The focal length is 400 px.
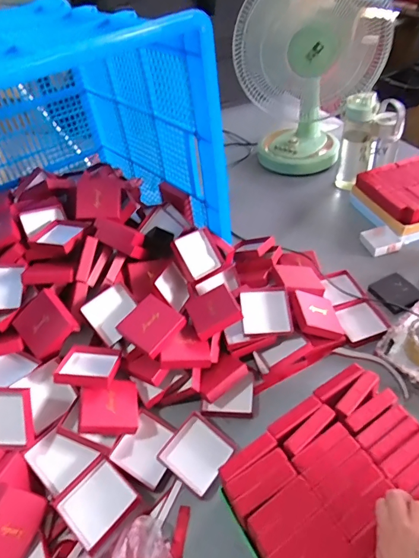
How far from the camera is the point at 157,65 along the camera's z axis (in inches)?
28.31

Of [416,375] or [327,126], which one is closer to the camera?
[416,375]

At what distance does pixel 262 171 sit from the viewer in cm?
130.6

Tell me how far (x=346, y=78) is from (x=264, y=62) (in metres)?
0.257

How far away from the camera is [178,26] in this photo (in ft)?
1.894

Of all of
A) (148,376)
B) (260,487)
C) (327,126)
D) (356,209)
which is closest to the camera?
(260,487)

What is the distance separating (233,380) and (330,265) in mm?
474

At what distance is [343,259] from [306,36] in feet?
1.901

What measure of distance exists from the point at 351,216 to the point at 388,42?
1.539ft

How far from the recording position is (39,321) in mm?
732

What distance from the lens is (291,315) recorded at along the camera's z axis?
757 mm

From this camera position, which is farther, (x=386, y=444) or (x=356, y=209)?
(x=356, y=209)

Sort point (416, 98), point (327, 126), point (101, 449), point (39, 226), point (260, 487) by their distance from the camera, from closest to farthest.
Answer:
point (260, 487)
point (101, 449)
point (39, 226)
point (327, 126)
point (416, 98)

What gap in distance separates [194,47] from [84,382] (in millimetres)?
563

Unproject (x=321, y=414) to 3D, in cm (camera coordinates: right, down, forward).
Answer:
(16.8, 20.2, 60.7)

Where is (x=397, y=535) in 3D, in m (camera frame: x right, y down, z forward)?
(0.204, 0.278, 0.446)

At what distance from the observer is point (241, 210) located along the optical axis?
1.144m

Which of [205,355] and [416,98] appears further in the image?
[416,98]

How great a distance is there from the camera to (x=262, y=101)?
1.206 m

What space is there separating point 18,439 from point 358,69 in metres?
1.196

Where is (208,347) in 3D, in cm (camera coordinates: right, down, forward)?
(-0.2, 12.6, 73.9)

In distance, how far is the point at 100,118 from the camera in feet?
3.399

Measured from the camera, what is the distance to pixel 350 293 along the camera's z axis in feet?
2.878
